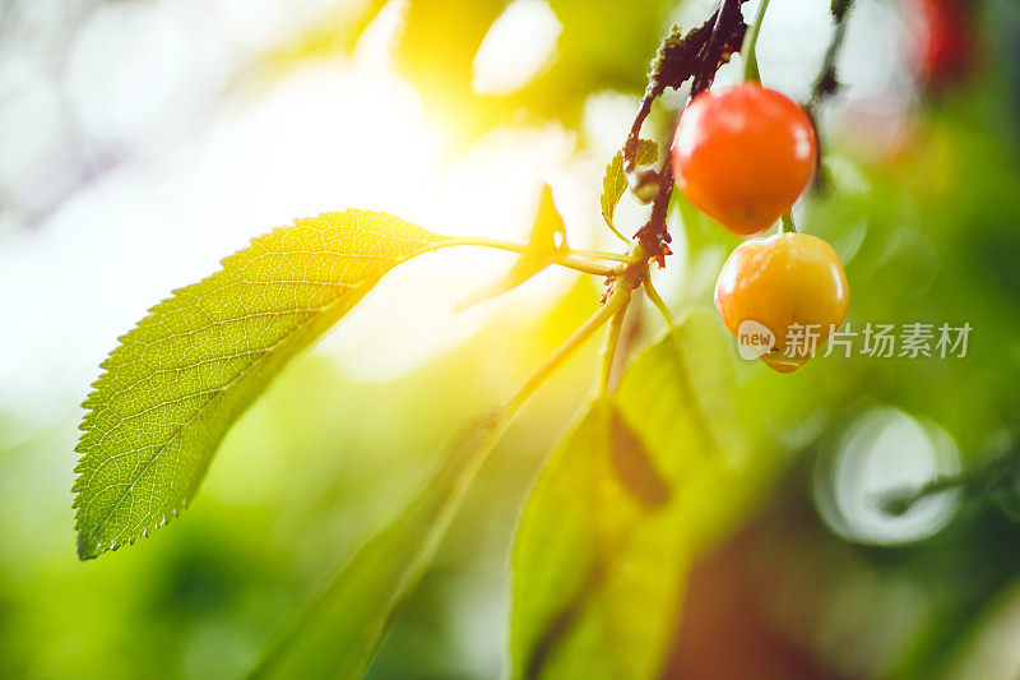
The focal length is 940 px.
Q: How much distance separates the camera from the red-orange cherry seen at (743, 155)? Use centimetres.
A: 11.7 cm
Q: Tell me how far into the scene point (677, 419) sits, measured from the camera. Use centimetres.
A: 16.2 cm
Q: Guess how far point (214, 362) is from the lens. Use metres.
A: 0.129 m
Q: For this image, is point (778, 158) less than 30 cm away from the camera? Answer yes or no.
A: yes
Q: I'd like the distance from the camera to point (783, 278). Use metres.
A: 0.127 m
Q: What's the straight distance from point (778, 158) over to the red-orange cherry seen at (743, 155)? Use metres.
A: 0.005 m
